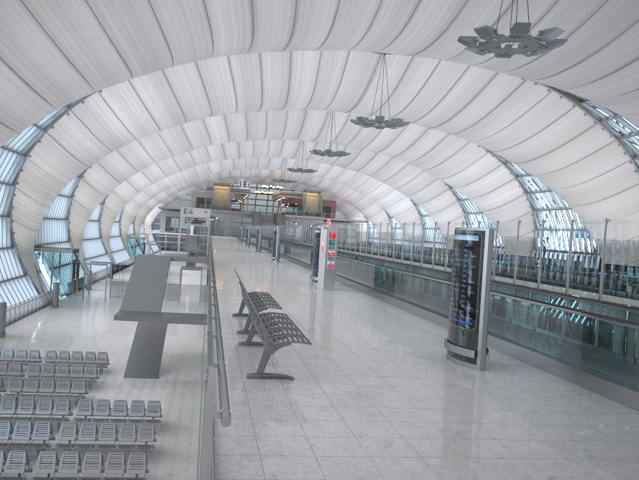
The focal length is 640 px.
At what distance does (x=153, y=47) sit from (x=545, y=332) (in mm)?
25109

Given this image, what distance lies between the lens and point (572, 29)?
101 feet

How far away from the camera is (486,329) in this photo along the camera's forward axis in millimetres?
8446

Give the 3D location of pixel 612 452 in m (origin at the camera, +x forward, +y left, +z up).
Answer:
(5.39, -2.45, -1.78)

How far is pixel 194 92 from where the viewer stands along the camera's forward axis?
4520 cm

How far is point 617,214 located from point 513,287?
4559 centimetres

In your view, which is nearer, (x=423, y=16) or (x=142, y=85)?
(x=423, y=16)

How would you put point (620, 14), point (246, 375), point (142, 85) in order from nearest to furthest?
point (246, 375)
point (620, 14)
point (142, 85)

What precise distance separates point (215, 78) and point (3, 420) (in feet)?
103

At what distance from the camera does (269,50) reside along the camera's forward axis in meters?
34.1

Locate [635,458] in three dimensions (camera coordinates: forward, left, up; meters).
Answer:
(5.28, -2.59, -1.79)

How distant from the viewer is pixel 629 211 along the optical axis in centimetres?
5242

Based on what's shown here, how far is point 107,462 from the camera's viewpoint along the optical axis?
15.7m

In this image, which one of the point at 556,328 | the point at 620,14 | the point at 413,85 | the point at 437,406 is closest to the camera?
the point at 437,406

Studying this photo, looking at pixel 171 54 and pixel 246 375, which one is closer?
pixel 246 375

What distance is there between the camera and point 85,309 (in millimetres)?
46254

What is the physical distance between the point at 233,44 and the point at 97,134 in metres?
18.0

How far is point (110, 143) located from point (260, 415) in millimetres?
44907

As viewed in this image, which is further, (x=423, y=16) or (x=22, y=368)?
(x=423, y=16)

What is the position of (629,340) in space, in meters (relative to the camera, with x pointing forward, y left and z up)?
(7.24, -3.48, -1.12)

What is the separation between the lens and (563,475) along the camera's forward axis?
15.6 feet

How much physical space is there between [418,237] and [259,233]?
28.1 m

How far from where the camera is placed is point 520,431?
5.81 meters
